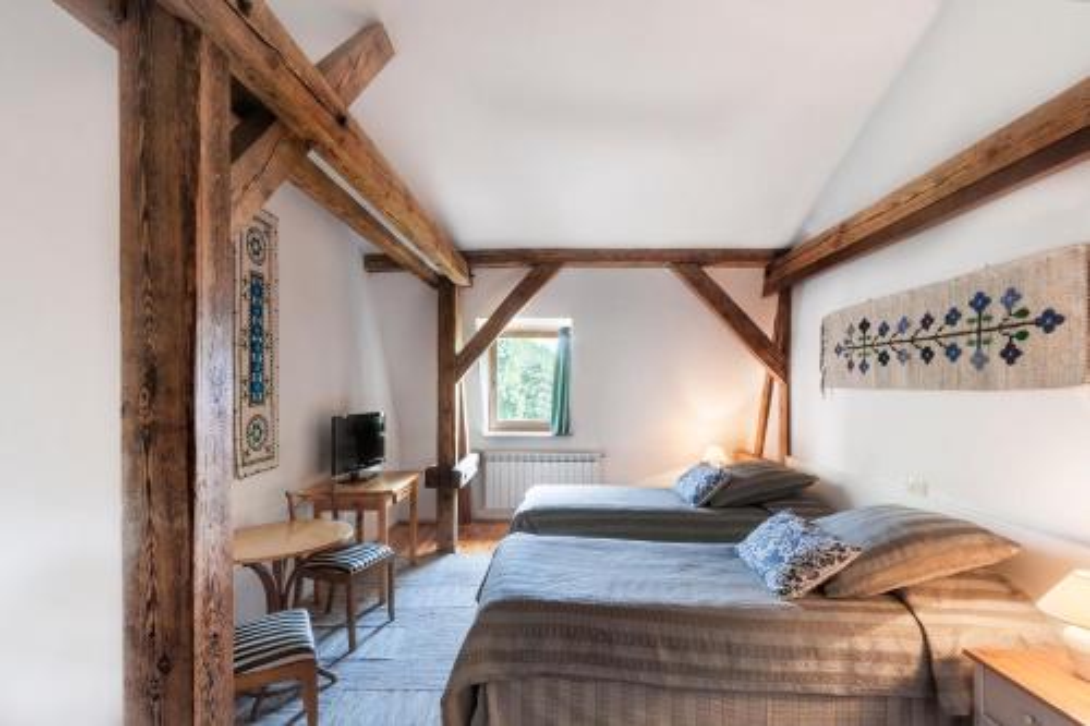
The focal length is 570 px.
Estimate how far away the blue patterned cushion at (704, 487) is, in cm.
353.9
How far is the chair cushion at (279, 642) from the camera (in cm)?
207.6
